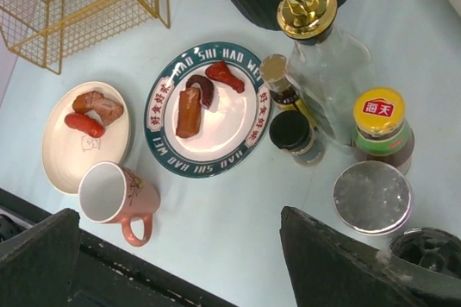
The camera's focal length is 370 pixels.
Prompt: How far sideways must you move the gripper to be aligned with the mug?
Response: Left by 3.7 inches.

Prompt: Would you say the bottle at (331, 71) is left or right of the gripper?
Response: Right.

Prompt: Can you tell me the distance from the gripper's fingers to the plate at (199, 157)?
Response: About 15.1 inches.

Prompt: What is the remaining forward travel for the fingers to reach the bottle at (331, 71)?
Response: About 5.5 inches.

